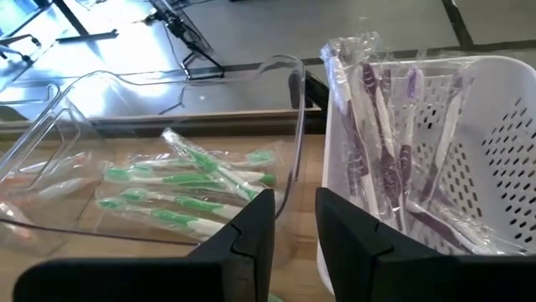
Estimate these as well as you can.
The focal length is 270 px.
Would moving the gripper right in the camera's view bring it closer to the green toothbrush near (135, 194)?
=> No.
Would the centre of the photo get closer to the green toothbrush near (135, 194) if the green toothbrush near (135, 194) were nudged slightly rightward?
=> Yes.
